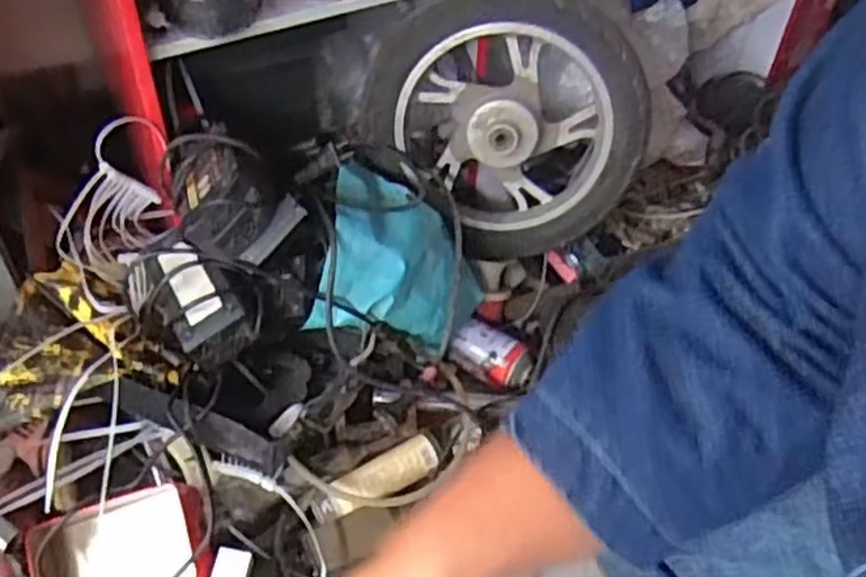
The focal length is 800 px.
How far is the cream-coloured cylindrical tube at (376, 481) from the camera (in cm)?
88.9
